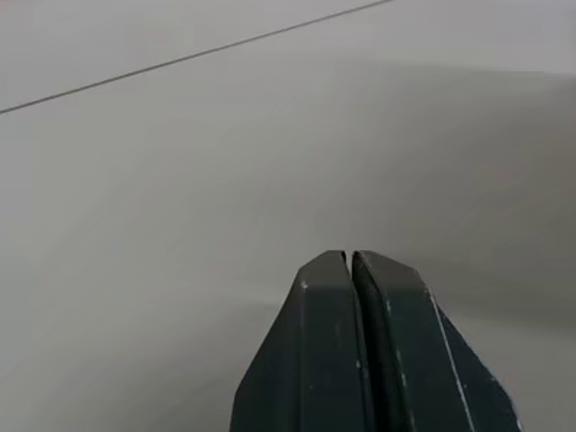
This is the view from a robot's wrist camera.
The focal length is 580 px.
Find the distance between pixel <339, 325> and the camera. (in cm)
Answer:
6.8 cm
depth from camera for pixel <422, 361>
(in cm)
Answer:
6.4 cm
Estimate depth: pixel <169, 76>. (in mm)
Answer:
179 mm
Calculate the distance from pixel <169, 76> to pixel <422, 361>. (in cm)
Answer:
14.0 cm
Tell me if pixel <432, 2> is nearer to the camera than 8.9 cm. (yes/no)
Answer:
No
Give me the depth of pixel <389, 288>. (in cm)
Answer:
7.5 cm
